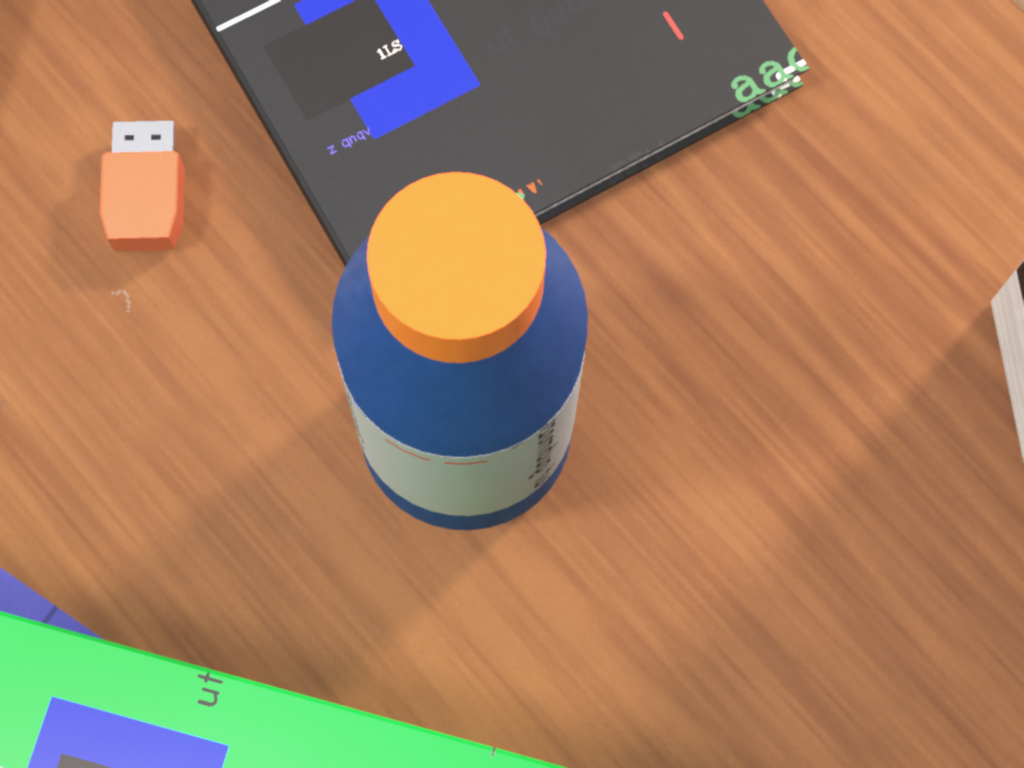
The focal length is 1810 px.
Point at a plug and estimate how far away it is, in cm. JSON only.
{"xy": [142, 187], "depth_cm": 41.3}
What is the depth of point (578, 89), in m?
0.423
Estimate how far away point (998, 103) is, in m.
0.433
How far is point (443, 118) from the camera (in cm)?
42.0
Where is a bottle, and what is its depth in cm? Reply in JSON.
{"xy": [461, 351], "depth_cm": 30.7}
